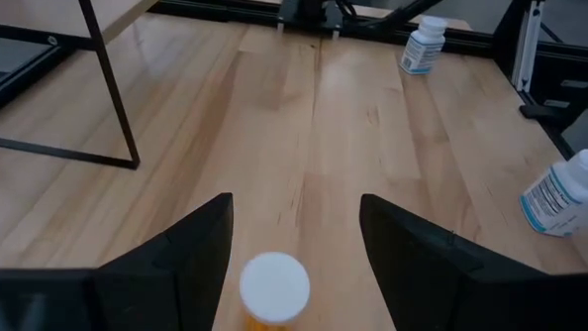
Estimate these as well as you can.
Input: Pushing the white bottle at (553, 201) from its left side in the image, would it travel toward the middle or the edge of the photo?
Output: the edge
Input: From the camera's viewpoint, on which side of the white cap at (274, 276) is the white bottle at (553, 201) not located: left or right?
Output: left
Input: Does the white cap at (274, 276) fail to be farther from the camera than the white bottle at (553, 201)?
Output: yes
Input: If a ripple spread out evenly in all directions from the camera, which object would it pass second, the white cap at (274, 276) or the white bottle at (553, 201)?
Output: the white bottle
